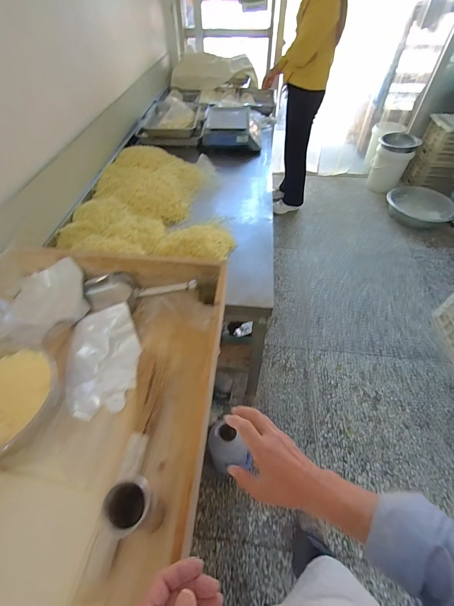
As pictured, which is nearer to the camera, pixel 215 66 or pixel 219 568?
pixel 219 568

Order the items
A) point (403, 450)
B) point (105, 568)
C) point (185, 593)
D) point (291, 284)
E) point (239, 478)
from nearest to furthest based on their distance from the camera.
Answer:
point (185, 593)
point (239, 478)
point (105, 568)
point (403, 450)
point (291, 284)

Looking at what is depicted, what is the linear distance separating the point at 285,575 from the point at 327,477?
1.083 metres

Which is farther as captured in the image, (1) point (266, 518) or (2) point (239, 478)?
(1) point (266, 518)

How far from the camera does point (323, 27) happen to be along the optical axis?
1.643 meters

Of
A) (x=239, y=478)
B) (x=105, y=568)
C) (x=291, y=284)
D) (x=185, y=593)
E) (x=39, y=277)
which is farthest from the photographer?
(x=291, y=284)

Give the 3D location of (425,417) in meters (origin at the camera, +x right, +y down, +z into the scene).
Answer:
(1.032, 0.595, 1.463)

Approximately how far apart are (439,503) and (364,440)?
35.3cm

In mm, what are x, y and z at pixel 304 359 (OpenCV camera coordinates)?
(450, 327, 1637)

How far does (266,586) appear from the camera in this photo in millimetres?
1039

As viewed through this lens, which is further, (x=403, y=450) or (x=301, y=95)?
(x=301, y=95)

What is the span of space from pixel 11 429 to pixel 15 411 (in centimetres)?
3.5

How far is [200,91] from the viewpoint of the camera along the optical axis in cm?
230.6

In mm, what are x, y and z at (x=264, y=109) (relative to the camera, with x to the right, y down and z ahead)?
(273, -1426, 2066)

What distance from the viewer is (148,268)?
0.833m

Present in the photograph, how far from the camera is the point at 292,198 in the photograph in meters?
2.548

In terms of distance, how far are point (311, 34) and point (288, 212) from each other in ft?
3.956

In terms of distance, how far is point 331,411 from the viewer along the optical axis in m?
1.449

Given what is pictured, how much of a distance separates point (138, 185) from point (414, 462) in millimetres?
1769

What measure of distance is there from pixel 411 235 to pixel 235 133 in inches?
69.99

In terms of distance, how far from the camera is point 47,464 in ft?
1.870

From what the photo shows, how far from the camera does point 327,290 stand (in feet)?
6.536

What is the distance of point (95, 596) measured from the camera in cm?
45.2
